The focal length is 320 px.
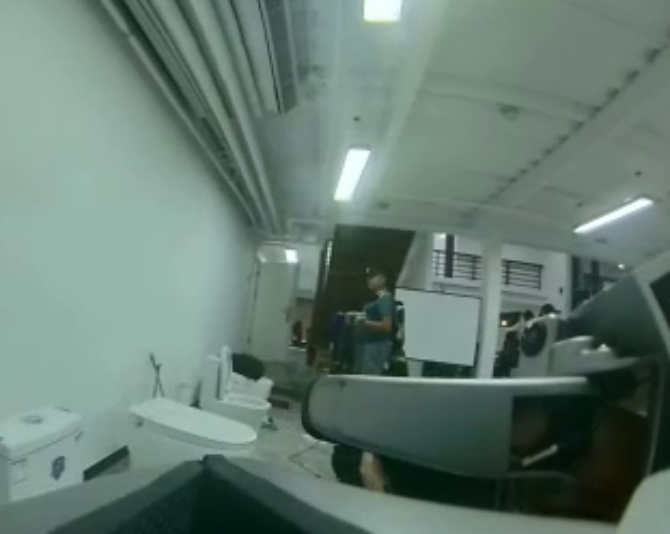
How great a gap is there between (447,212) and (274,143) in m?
2.683

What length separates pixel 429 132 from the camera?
306.9 centimetres

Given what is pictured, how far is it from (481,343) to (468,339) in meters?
0.353

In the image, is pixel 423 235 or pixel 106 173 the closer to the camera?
pixel 106 173

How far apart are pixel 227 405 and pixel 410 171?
306.7 centimetres

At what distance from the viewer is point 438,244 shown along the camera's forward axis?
5368 mm

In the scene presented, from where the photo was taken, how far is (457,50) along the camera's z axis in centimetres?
212.3

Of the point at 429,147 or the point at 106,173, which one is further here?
the point at 429,147

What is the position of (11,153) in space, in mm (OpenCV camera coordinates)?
(-1037, -446, 723)

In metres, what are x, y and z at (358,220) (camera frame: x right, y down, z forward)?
(0.359, -0.680, 5.077)

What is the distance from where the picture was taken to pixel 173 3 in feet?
4.103

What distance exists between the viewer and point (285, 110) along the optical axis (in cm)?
234.6

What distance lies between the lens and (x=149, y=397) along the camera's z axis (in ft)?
6.264

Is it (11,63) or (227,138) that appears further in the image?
(227,138)

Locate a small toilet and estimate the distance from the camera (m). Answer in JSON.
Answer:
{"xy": [29, 451], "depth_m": 0.469}

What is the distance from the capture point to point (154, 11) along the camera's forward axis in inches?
50.84

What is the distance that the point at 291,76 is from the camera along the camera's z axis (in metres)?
2.070

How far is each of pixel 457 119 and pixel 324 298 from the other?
337.2 centimetres
